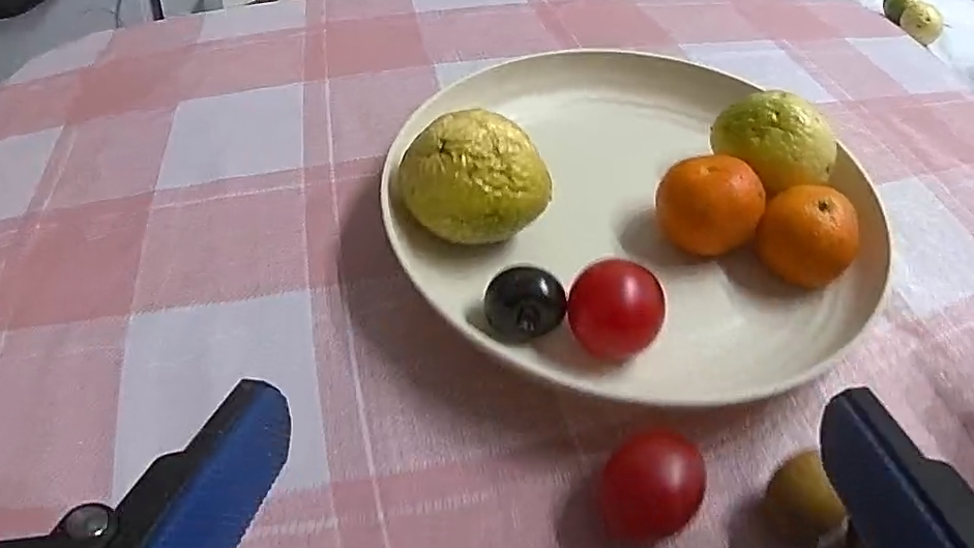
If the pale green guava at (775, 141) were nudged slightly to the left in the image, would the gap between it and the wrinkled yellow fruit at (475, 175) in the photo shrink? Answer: yes
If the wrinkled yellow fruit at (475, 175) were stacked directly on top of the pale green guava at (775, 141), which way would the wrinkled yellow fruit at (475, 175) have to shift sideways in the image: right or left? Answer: right
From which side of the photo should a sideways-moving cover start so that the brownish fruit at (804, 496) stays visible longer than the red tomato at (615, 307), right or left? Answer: left
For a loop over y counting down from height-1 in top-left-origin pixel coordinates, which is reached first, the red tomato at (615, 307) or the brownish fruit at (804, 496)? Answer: the brownish fruit
